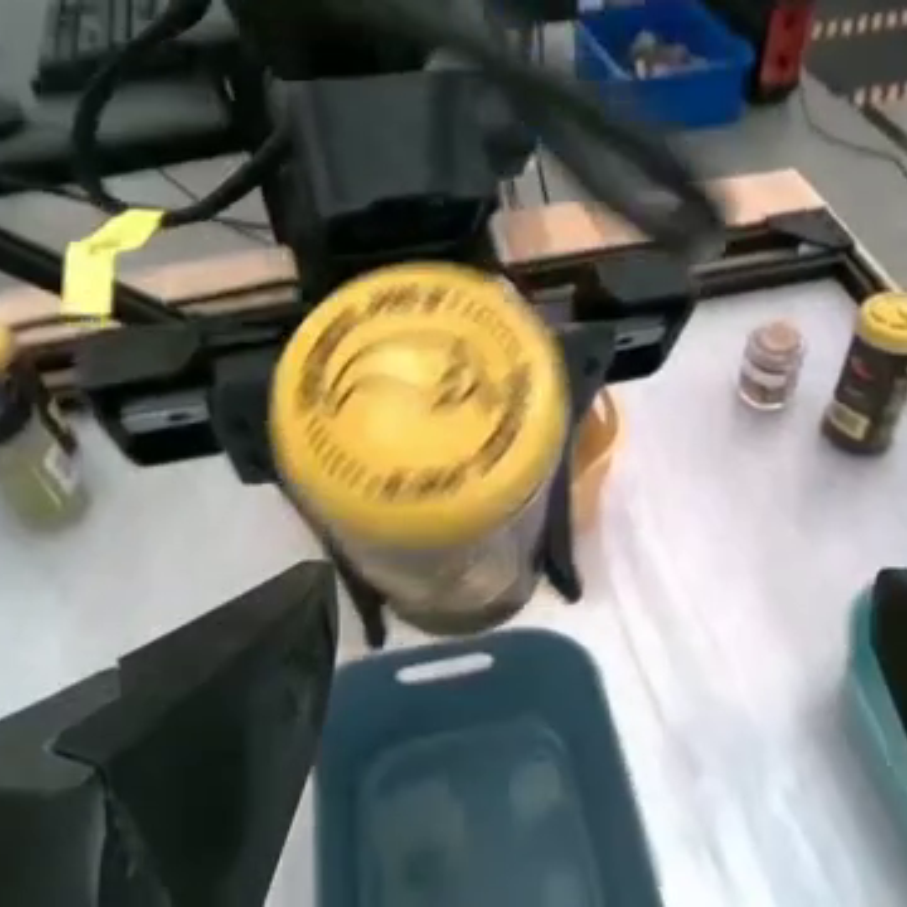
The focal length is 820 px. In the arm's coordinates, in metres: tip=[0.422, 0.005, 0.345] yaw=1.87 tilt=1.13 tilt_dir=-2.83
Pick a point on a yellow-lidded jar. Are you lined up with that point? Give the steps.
Yellow-lidded jar: at (419, 386)
Going straight down, the gripper lands: below the picture
Error right in the picture ≈ -0.030 m
Error up in the picture ≈ 0.042 m
Picture right, in the arm's axes = (cos(yaw), sin(yaw)) = (cos(1.87), sin(1.87)) = (-0.295, 0.956)
Picture up, in the arm's axes = (-sin(yaw), cos(yaw)) = (-0.956, -0.295)
Move = error right × picture right + error up × picture up = -0.030 × (-0.295, 0.956) + 0.042 × (-0.956, -0.295) = (-0.031, -0.041) m
New position = tip + move = (0.422, 0.005) + (-0.031, -0.041) = (0.391, -0.036) m
Distance to move = √((-0.031)² + (-0.041)²) = 0.051 m
Lined up (within 0.02 m)? 0.051 ≥ 0.02, so no
